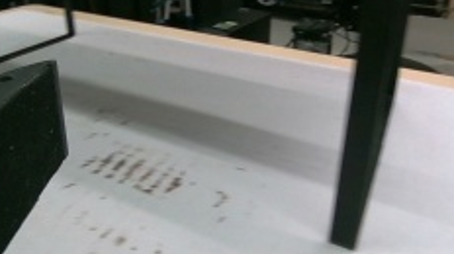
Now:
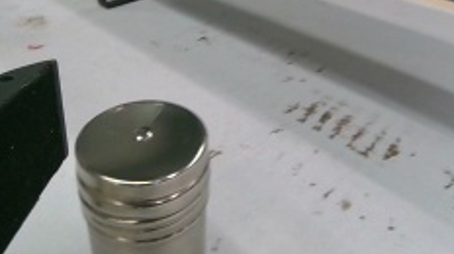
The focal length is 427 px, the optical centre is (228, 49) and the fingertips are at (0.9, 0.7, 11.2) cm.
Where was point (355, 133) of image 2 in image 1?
[144, 174]
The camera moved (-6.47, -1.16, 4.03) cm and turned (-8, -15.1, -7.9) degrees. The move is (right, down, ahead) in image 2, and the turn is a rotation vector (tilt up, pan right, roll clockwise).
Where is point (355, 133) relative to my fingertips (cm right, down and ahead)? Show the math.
Same point in image 1: (144, 174)
Lens distortion: small
With the camera's turn undone = (144, 174) rotated by (8, 15.1, 7.9) degrees = (247, 105)
Shift in x = 247 - 355 = -108 px
Pixels from centre = 247 - 228 = 19 px
Depth = (focal length · move right - pixels from centre · move ahead) / shift = (427 · (-6.47) - 19 · 4.03) / (-108) = (-2762.69 - 76.57) / (-108) = -2839.26 / (-108) = 26.3 cm
Right of the camera = (x - centre x) · depth / focal length = (355 - 228) · 26.3 / 427 = 7.8 cm
Down from the camera = (y - centre y) · depth / focal length = (133 - 49) · 26.3 / 427 = 5.2 cm
From the fingertips = (right, down, depth) - fingertips = (7.8, 5.2, 26.3) - (0.9, 0.7, 11.2) = (6.9, 4.5, 15.1) cm
Would the fingertips close on that exact spot? no
